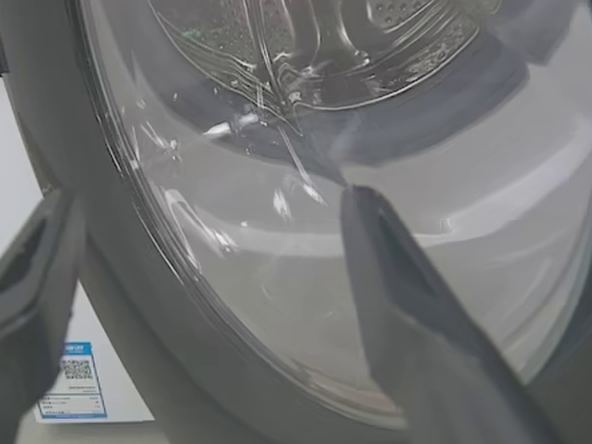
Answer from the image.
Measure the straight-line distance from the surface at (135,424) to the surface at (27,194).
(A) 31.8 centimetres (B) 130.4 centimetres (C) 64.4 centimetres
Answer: A
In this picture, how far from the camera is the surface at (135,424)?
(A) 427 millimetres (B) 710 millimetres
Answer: B
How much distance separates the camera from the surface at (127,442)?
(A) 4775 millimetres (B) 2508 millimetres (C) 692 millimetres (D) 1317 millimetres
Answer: C
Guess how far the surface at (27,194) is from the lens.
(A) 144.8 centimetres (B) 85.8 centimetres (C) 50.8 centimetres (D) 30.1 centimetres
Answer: C
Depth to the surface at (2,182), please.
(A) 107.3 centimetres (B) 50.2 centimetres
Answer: B
